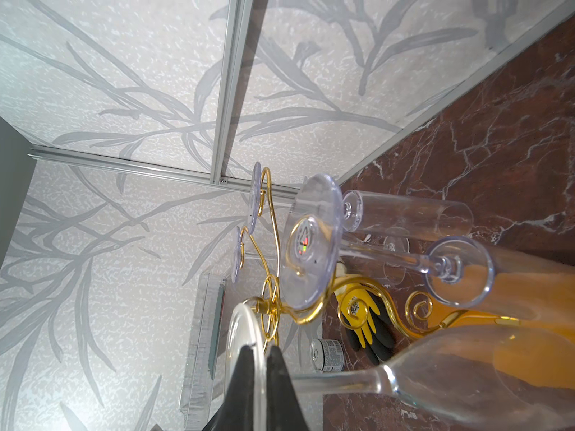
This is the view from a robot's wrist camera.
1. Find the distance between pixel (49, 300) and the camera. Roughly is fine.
59 cm.
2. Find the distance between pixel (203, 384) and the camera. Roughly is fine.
68 cm.
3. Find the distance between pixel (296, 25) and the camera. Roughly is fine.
37 cm.
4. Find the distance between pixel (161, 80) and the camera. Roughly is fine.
45 cm.
